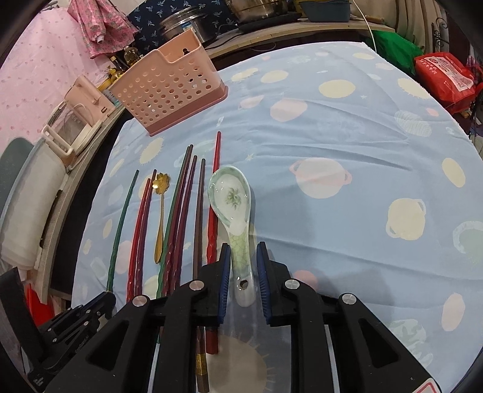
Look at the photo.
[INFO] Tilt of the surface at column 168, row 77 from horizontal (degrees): 88
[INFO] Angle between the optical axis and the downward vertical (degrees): 39
